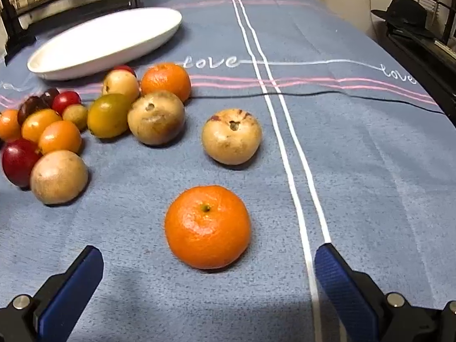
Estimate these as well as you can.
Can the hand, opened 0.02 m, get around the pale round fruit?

No

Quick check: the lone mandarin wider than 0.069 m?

No

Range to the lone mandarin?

0.113 m

